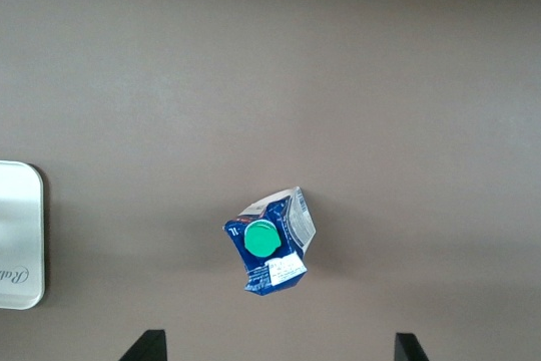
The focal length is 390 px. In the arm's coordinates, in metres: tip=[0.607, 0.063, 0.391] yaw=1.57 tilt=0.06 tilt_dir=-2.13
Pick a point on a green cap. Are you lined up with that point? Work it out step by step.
Green cap: at (261, 235)
Where the gripper would land: (313, 220)
Offset right in the image ≈ -0.040 m
Offset up in the image ≈ 0.013 m (measured in the arm's xy plane; from this camera angle, the point appears below the landing spot)
Image right, in the arm's axes = (cos(yaw), sin(yaw)) = (cos(1.57), sin(1.57)) = (0.001, 1.000)
Image up, in the arm's axes = (-sin(yaw), cos(yaw)) = (-1.000, 0.001)
Move = offset right × image right + offset up × image up = -0.040 × (0.001, 1.000) + 0.013 × (-1.000, 0.001) = (-0.013, -0.040) m
Target = tip + move = (0.607, 0.063) + (-0.013, -0.040) = (0.594, 0.023) m
Length of the move = √((-0.013)² + (-0.040)²) = 0.042 m
Lined up (within 0.02 m)? 0.042 ≥ 0.02, so no
